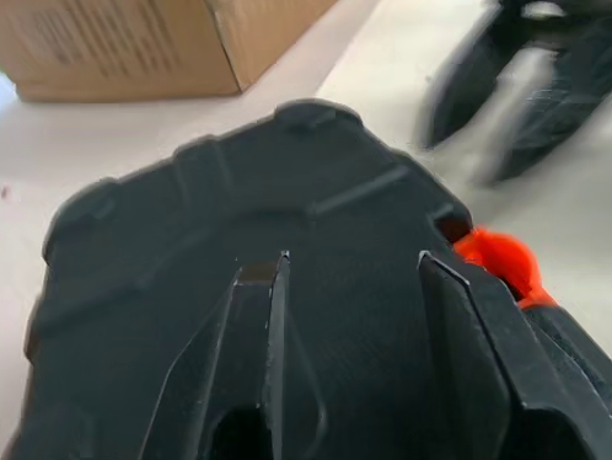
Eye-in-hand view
Q: Kindly provide the distance between the surface at (x=57, y=4) and the surface at (x=329, y=395).
A: Around 39.9 cm.
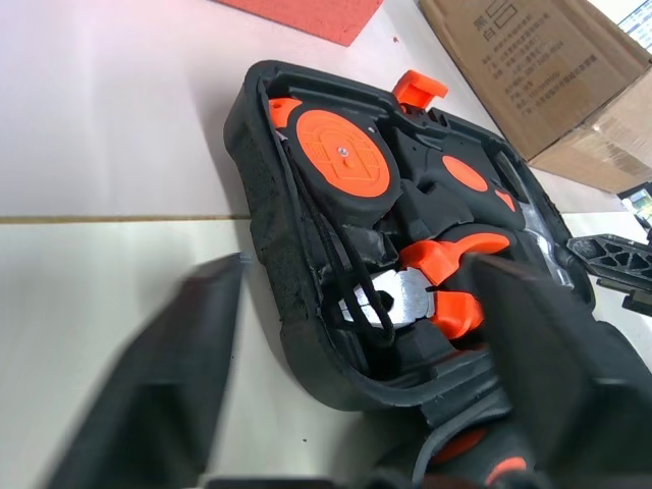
Q: Kindly provide the distance between the surface at (x=48, y=415) and the surface at (x=247, y=107).
A: Around 11.0 cm.
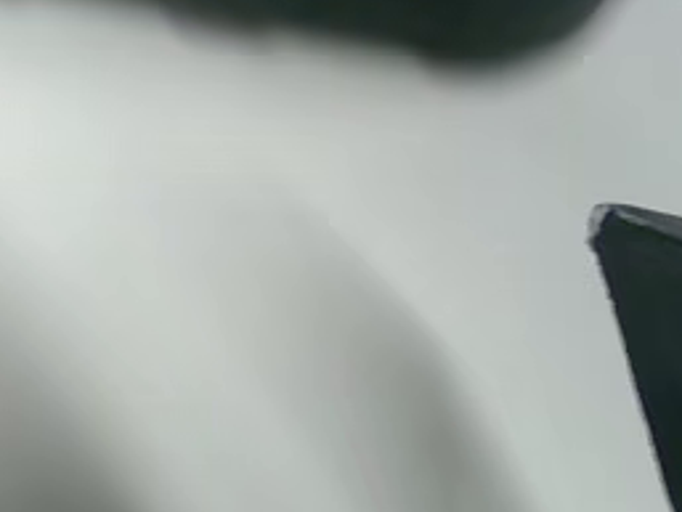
Q: Kindly provide the distance between the surface at (x=457, y=399) and the surface at (x=253, y=393).
A: Around 2.6 cm.
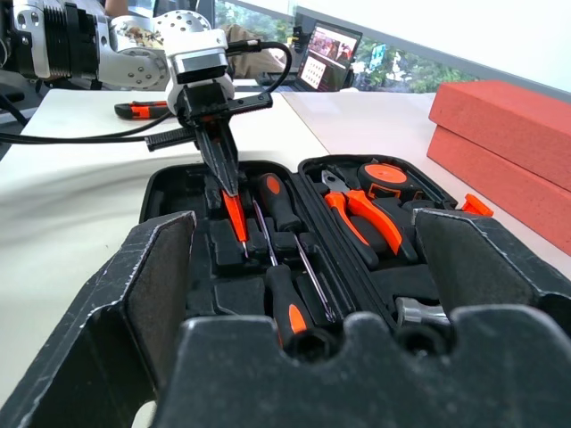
Q: Kindly provide the distance between the surface at (x=385, y=263) and the surface at (x=315, y=204).
A: Around 8.5 cm.
